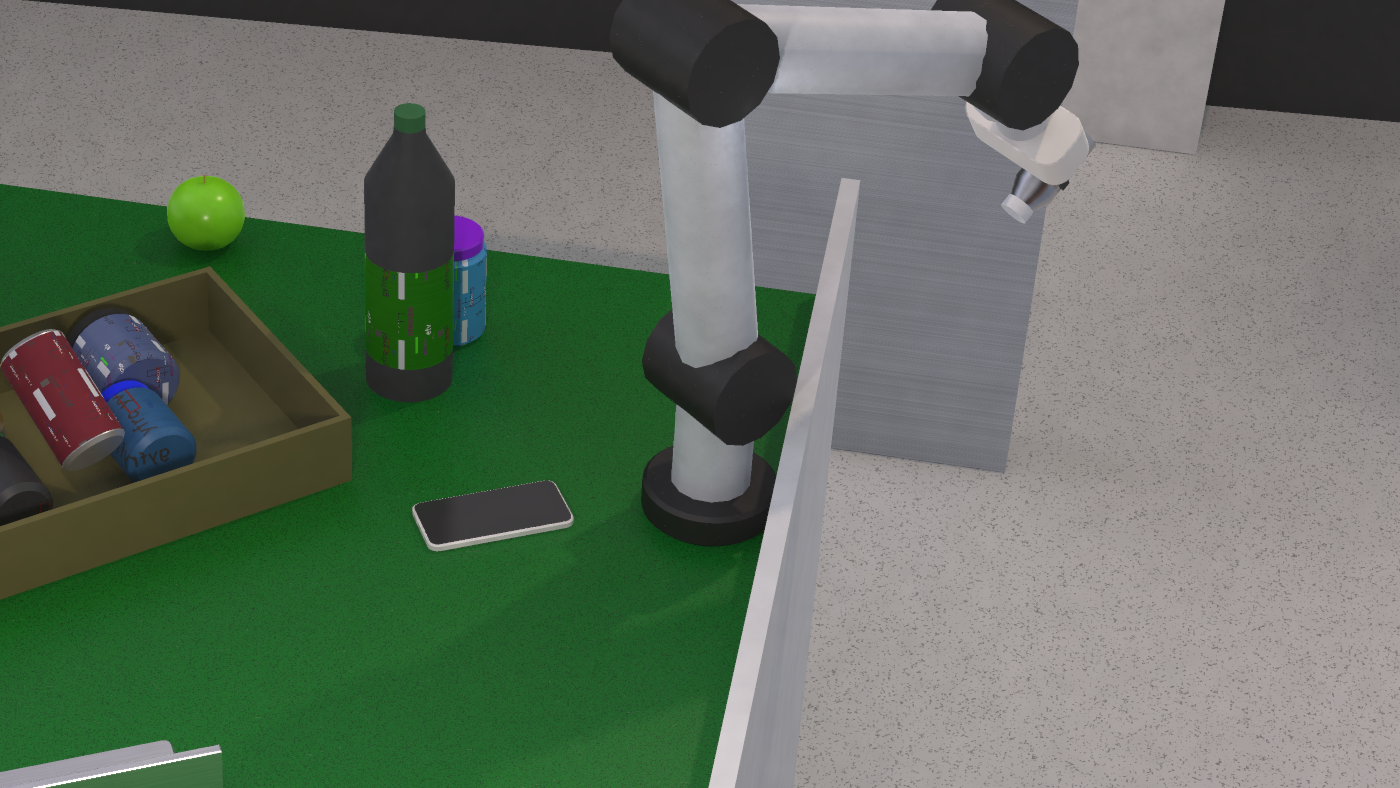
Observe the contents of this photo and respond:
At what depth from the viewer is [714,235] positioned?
2482 millimetres

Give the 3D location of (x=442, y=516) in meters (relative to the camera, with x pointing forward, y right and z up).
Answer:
(2.676, -0.244, -0.116)

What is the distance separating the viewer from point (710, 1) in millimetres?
2362

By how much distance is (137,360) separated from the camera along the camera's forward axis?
2.73 meters

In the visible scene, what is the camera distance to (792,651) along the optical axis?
9.542ft

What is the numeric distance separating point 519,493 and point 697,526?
18.1 cm

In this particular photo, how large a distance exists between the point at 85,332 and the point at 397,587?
1.428 ft

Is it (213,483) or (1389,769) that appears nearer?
(213,483)

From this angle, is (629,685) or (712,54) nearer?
(712,54)

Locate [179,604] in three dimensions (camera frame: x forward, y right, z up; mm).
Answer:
(2562, -472, -191)

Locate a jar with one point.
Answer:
(148, 432)

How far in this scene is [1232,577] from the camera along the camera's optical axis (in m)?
4.00

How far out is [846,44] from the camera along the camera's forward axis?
2.43m

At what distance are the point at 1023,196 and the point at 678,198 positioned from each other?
0.47 meters

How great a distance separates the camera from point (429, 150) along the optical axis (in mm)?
2706

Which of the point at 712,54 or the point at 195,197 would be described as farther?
the point at 195,197

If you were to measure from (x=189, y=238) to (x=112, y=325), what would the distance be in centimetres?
26.0

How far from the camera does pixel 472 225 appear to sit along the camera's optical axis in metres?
2.89
